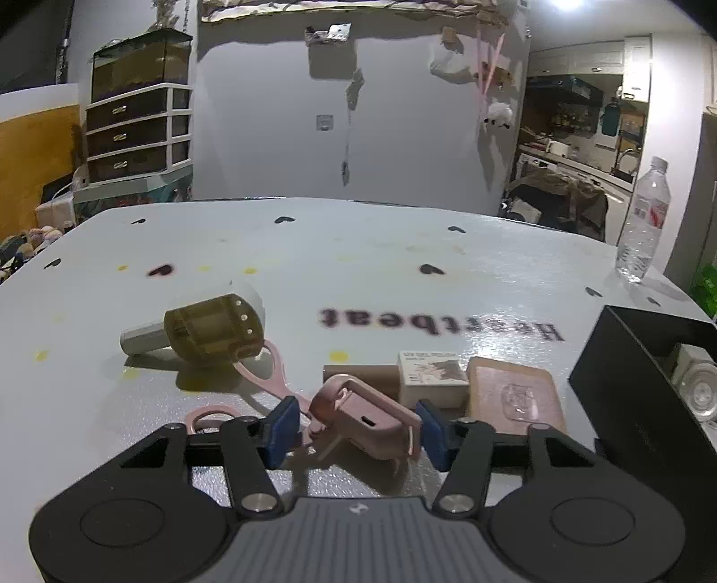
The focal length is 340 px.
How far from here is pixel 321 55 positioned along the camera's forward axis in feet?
2.61

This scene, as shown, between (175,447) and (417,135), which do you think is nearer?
(175,447)

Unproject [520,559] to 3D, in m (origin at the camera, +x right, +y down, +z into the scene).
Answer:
(0.028, 0.040, 0.042)

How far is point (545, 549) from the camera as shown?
1.69 inches

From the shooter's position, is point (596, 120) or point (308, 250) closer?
point (308, 250)

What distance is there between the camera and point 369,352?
23.3 cm

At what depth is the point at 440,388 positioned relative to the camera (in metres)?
0.18

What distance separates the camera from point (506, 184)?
3.480 ft

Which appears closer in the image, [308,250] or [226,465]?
[226,465]

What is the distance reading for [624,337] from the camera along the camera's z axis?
160 mm

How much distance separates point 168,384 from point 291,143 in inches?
40.34

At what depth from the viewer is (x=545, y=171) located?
958mm

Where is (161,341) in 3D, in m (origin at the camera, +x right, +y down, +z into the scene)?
(-0.129, 0.009, 0.192)

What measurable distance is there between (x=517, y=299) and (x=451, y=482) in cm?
29.4

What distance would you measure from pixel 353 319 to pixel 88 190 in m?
1.03

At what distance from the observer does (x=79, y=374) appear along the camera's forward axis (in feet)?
0.59

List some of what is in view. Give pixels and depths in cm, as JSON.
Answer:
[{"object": "pink eyelash curler", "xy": [359, 415], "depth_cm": 13.4}, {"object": "desk", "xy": [381, 251], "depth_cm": 37.9}]

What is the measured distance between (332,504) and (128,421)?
165mm
